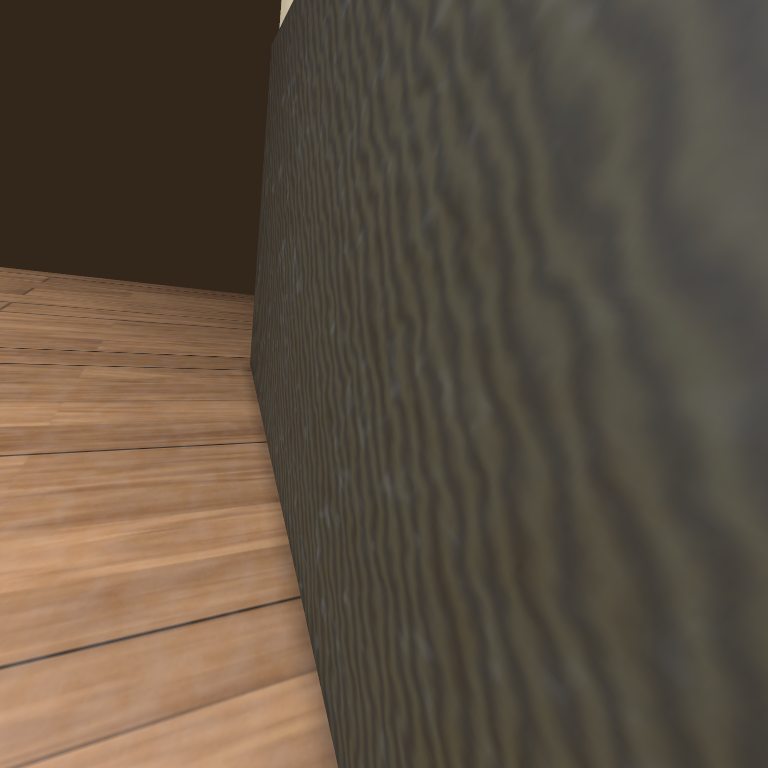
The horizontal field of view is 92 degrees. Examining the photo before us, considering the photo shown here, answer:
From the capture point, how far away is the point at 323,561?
1.931 feet

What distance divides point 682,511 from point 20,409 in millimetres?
1444

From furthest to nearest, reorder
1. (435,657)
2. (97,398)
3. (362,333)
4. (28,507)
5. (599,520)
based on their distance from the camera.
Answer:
(97,398)
(28,507)
(362,333)
(435,657)
(599,520)

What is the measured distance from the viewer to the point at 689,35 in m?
0.15

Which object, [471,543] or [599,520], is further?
[471,543]

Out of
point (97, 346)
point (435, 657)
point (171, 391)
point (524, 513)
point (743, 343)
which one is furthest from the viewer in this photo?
point (97, 346)

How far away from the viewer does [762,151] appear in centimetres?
12.8

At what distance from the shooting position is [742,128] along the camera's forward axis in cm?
13.3

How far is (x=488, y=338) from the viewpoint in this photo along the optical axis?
0.25 metres

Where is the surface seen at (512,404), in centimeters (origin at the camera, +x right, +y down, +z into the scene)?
(8.0, 1.3, 23.1)

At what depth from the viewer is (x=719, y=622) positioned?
137mm

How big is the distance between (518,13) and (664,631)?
344 millimetres

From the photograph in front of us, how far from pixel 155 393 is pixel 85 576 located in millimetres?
700

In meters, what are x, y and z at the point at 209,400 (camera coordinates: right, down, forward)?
(-0.604, 0.057, 1.283)

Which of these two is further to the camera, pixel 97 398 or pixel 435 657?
pixel 97 398

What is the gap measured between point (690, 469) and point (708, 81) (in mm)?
150

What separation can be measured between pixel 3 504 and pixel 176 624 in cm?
48.0

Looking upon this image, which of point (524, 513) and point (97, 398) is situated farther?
point (97, 398)

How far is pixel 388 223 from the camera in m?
0.39

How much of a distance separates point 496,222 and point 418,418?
0.17 meters

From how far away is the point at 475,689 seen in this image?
10.19 inches

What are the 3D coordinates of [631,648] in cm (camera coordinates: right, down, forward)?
(11.0, 11.8, 16.5)

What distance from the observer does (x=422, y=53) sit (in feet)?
1.10
